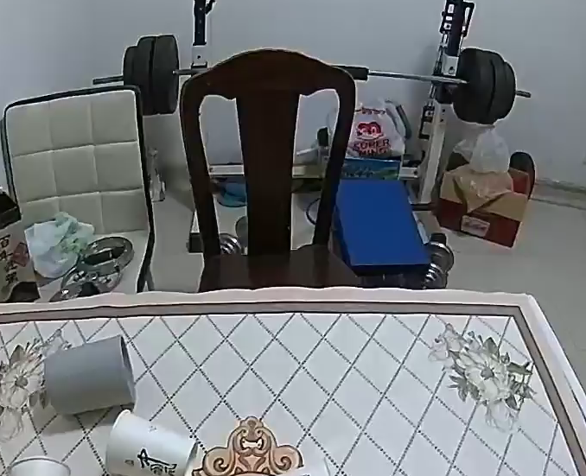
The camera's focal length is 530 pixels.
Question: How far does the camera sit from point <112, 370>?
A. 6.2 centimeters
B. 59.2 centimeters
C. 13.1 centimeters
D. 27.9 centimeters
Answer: B

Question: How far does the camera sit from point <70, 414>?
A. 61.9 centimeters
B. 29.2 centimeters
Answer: A

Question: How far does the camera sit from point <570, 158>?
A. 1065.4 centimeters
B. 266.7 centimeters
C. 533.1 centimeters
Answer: B

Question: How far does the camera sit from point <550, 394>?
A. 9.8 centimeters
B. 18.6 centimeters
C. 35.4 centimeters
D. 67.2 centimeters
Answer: D

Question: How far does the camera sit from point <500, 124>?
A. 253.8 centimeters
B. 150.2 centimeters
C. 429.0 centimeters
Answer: A

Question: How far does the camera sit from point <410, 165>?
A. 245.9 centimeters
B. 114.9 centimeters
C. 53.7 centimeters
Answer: A

